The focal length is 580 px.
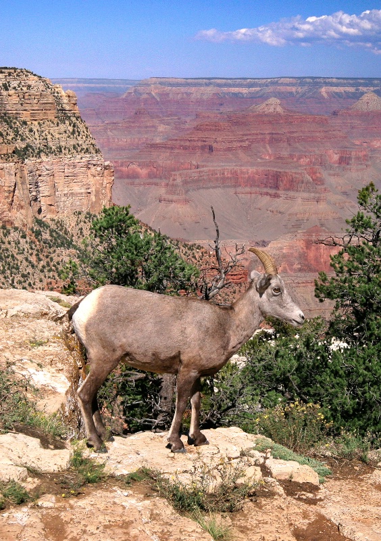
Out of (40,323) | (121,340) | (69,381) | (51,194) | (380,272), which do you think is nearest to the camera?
(121,340)

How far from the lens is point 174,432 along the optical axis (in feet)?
25.8

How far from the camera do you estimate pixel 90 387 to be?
7.47 metres

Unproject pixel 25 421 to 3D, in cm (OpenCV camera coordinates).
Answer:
(-213, 195, 750)

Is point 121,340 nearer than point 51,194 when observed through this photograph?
Yes

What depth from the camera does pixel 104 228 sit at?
16125 mm

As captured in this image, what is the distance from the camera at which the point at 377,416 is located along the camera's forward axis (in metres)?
12.3

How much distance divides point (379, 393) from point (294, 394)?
88.2 inches

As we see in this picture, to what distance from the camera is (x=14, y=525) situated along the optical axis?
5.36 m

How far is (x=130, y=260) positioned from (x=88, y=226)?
39.5 m

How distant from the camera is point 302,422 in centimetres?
970

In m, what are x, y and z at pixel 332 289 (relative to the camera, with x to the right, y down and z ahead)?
(3.42, 0.46, 13.99)

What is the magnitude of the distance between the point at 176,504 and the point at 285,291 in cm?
318

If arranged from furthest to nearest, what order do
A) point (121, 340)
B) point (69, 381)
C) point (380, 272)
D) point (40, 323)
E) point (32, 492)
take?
point (380, 272) → point (40, 323) → point (69, 381) → point (121, 340) → point (32, 492)

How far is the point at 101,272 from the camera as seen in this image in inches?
611

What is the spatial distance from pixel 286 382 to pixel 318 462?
6.29 meters

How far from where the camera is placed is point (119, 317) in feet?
24.5

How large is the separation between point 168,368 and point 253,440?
6.24ft

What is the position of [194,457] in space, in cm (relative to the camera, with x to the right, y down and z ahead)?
(5, 246, 766)

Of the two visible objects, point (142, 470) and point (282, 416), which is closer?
point (142, 470)

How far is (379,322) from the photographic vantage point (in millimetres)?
13320

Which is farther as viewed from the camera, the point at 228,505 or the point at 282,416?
the point at 282,416

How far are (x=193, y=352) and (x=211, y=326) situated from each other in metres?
0.43
